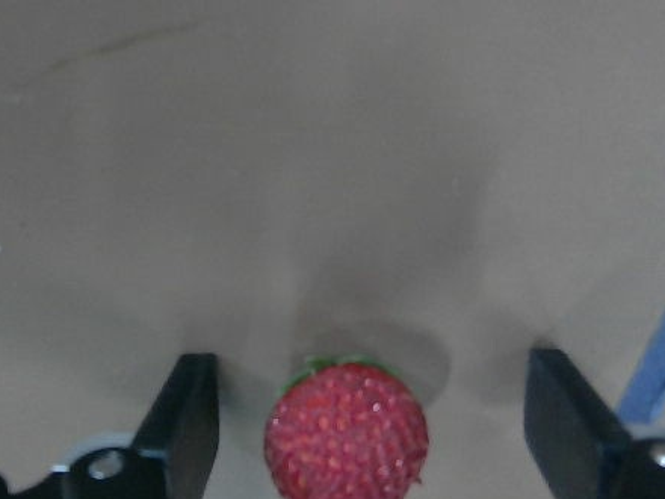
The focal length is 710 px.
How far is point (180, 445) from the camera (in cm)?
11.9
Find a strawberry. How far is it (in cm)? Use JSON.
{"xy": [345, 443], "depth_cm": 12.6}
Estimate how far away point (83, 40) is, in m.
0.11
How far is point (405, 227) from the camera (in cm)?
12.6
